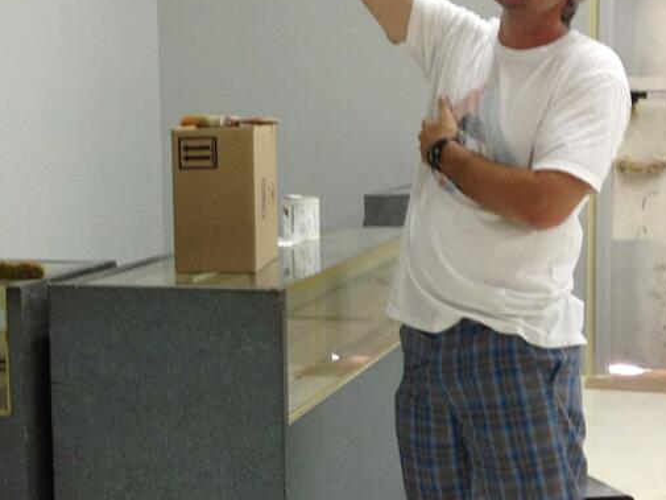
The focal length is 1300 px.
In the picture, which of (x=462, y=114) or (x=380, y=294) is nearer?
(x=462, y=114)

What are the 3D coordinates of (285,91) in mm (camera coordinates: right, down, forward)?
(-246, -808, 6634)

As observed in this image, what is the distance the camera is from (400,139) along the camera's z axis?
6.47 meters

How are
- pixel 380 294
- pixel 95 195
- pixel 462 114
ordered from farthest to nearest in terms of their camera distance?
pixel 95 195 → pixel 380 294 → pixel 462 114

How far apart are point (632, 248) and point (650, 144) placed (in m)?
0.50

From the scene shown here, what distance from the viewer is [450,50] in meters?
2.50

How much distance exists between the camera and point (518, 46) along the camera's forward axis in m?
2.41

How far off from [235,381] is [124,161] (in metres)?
4.11

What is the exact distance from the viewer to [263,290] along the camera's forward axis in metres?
2.49

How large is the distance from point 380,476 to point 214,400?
992mm

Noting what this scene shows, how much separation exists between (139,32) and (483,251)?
15.0ft

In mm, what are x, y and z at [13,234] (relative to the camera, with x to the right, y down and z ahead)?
(-1345, -67, 5364)

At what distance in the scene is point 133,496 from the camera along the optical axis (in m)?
2.59

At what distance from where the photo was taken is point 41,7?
5574mm

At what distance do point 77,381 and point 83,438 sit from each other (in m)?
0.12

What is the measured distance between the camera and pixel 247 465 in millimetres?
2535

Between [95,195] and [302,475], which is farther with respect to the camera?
[95,195]

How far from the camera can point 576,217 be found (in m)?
2.42

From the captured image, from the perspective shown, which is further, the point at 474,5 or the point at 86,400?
the point at 474,5

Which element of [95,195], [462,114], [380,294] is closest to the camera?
[462,114]

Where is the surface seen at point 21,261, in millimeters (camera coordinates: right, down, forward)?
(-700, 27, 2864)

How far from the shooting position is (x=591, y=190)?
7.50 feet

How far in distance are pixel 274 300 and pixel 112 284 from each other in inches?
13.9
